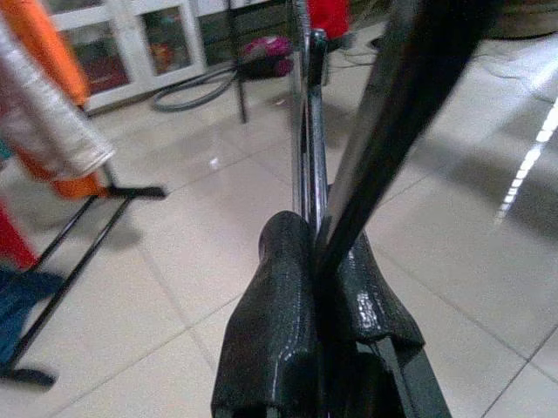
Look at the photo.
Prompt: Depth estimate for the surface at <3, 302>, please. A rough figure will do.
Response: Somewhere near 97cm.

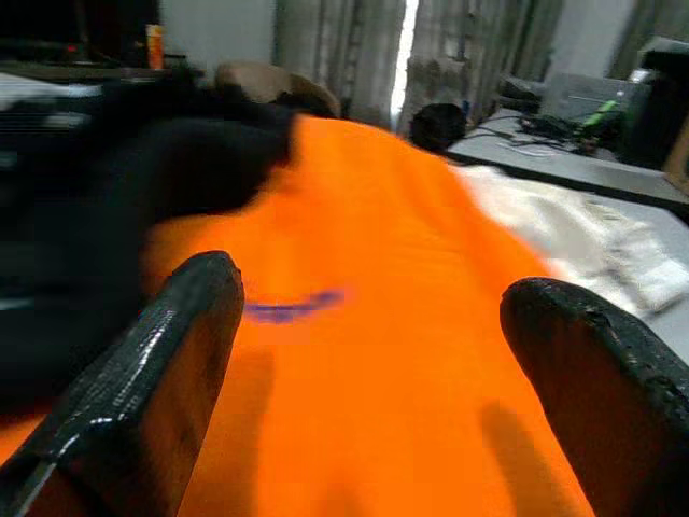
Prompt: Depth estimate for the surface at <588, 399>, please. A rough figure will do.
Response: Somewhere near 7cm.

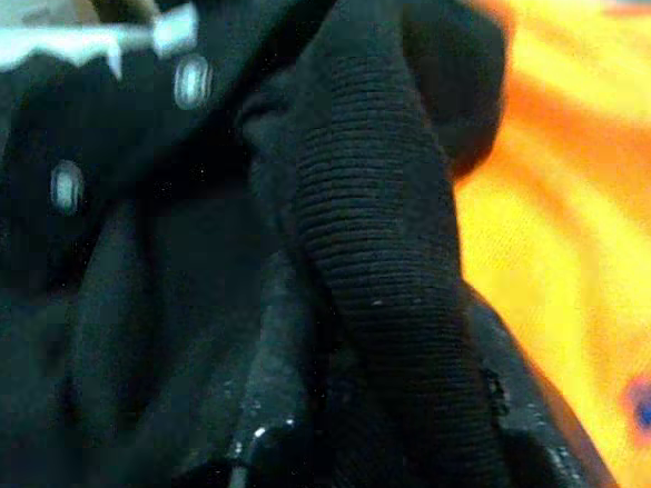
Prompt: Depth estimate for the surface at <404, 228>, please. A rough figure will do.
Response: Somewhere near 6cm.

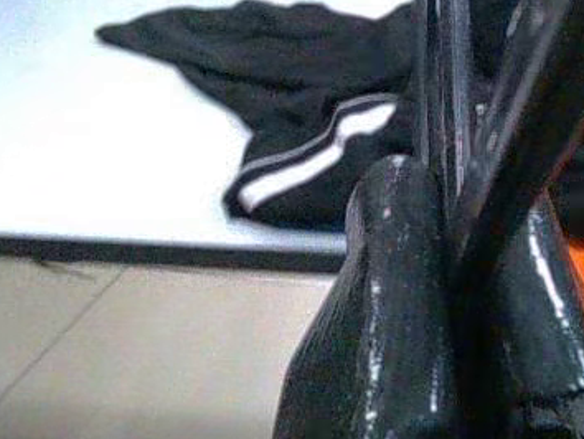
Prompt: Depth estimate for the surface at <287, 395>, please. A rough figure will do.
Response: Somewhere near 7cm.

